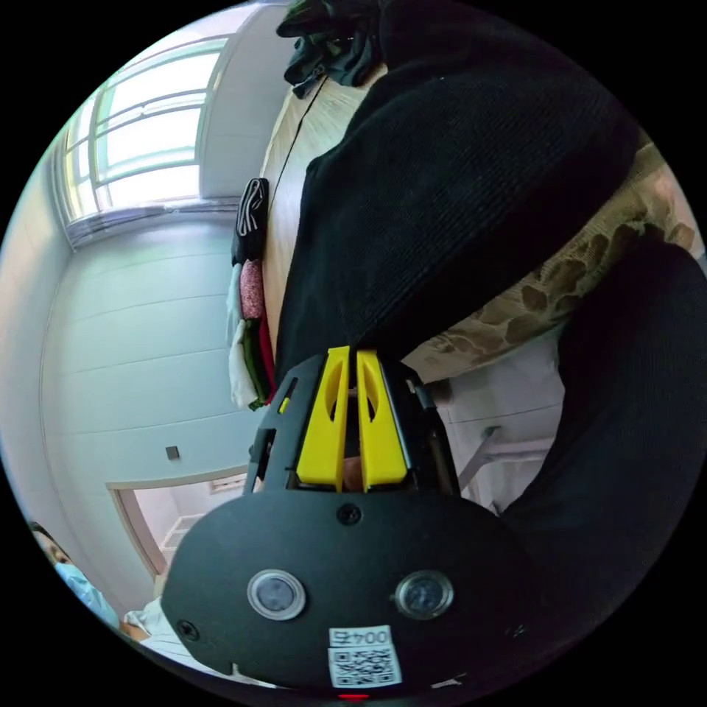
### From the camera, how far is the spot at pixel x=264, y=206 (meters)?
1.253 m

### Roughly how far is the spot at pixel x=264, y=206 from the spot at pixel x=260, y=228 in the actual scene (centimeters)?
20.2 cm

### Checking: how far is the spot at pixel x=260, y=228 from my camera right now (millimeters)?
1279 mm

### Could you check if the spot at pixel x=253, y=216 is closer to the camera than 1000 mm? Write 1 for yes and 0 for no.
0

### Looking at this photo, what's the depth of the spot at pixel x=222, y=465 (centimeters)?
217.7 cm

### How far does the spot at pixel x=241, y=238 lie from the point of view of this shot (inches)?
49.6 in

